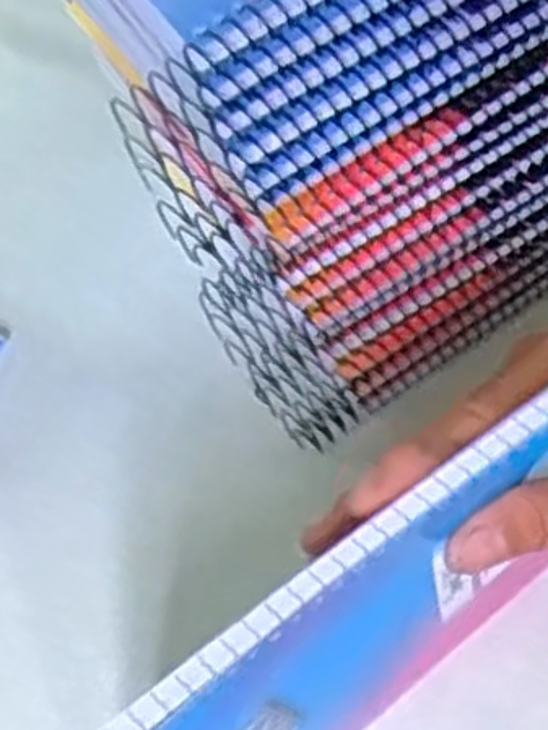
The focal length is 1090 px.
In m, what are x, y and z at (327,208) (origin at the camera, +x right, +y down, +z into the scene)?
(0.017, -0.050, 0.350)

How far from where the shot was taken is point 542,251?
0.425 m

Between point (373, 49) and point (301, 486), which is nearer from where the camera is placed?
point (373, 49)

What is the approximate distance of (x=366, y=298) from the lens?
1.284 feet

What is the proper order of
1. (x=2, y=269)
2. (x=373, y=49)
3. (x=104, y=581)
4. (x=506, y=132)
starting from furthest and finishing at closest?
(x=2, y=269) > (x=104, y=581) > (x=506, y=132) > (x=373, y=49)

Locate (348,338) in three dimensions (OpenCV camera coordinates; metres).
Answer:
(0.028, -0.010, 0.404)

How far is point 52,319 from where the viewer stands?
1.595 ft

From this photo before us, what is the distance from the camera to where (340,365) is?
0.410 meters

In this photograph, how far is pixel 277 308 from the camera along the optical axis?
0.376m

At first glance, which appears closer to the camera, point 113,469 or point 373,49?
point 373,49

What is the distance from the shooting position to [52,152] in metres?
0.510

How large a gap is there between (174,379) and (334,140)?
0.154 metres

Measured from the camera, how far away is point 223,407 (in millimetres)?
446

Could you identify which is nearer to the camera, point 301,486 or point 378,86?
point 378,86

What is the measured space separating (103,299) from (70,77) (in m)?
0.110

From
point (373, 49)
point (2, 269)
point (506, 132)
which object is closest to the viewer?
point (373, 49)

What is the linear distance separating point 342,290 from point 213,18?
0.372 feet

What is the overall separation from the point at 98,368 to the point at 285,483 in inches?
3.94

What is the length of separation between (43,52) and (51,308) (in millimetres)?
127

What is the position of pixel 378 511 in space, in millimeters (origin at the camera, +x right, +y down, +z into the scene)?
(25, 35, 262)

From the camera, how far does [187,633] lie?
0.406 metres

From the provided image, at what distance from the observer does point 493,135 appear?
14.54 inches

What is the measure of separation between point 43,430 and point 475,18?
0.240 metres
